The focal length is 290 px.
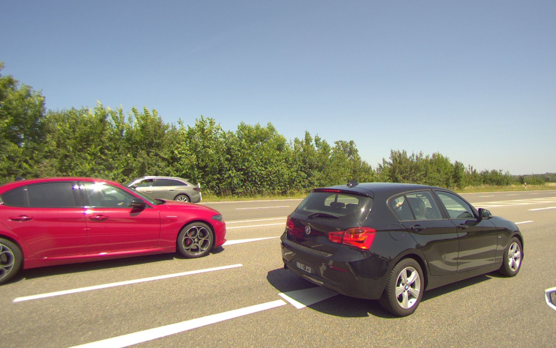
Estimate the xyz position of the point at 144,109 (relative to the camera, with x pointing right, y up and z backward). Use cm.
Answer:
(-1009, 468, -2180)

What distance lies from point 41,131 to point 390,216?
2038 cm

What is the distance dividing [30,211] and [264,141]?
1957 cm

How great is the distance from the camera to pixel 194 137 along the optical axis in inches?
932

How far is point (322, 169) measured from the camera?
26336 millimetres

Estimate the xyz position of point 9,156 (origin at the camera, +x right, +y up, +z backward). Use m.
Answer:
(-14.42, 0.92, -15.54)

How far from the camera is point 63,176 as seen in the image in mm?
17037

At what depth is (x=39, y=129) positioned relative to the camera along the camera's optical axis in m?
16.8

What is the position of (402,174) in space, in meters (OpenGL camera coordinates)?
(13.99, -0.08, -32.33)

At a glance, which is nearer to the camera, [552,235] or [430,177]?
[552,235]

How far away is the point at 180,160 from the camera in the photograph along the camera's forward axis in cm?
2026

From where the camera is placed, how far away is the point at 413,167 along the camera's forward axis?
3346 centimetres

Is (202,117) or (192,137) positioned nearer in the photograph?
(202,117)

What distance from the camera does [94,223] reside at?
4530mm

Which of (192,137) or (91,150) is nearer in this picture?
(91,150)

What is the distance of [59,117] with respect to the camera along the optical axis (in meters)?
18.5

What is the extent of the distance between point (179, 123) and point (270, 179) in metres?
8.05

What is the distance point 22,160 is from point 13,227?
51.9 feet

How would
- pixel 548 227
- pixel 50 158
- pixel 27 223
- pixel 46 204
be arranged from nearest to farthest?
pixel 27 223
pixel 46 204
pixel 548 227
pixel 50 158

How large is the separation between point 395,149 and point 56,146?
1216 inches

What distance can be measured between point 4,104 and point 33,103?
59.7 inches

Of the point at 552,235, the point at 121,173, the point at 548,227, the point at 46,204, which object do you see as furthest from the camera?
the point at 121,173

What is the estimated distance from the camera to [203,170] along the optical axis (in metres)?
22.3
